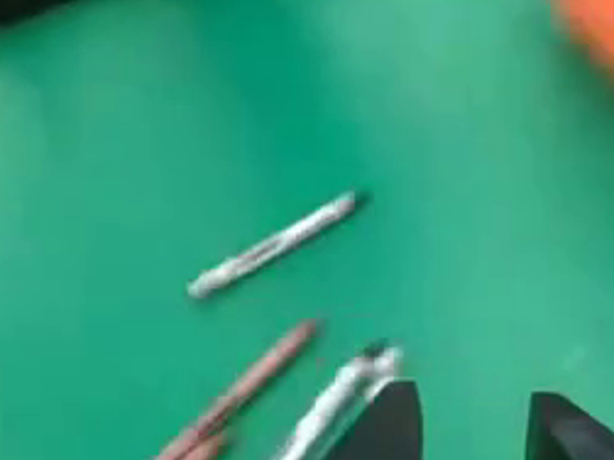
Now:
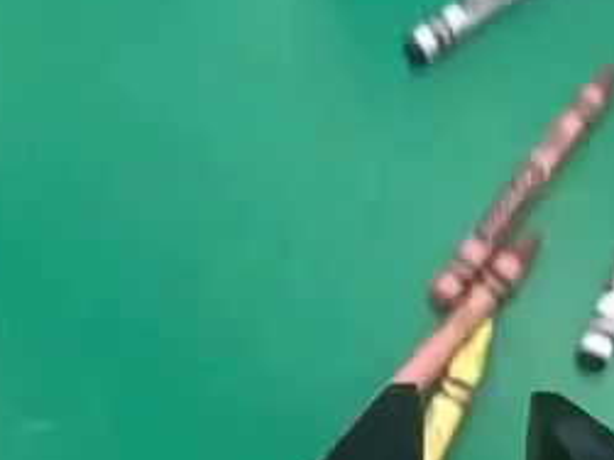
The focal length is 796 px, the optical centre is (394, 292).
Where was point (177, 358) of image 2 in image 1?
out of view
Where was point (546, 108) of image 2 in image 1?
[268, 342]
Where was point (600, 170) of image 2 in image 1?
[287, 392]
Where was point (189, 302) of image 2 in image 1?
[3, 453]
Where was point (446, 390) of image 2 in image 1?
out of view
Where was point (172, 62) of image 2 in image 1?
[48, 277]
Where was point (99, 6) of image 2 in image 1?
[17, 230]
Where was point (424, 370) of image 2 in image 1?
out of view
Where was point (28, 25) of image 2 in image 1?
out of view
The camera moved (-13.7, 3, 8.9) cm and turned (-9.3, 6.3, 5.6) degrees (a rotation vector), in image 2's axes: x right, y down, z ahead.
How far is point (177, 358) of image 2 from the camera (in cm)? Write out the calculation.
Same point in image 1: out of view, so can't triangulate
Estimated depth ~ 22.6 cm
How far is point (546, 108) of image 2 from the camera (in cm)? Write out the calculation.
Same point in image 1: (268, 342)
Lens distortion: small
Corrected for the turn = (268, 342) rotated by (9.3, -6.3, -5.6) degrees = (175, 229)
Parallax in x = 175 - 546 = -371 px
Pixels from centre = 175 - 394 = -219 px
Depth = (focal length * move right - pixels from centre * move ahead) / parallax = (796 * (-13.7) - (-219) * 8.9) / (-371) = (-10905.2 - (-1949.1)) / (-371) = -8956.1 / (-371) = 24.1 cm
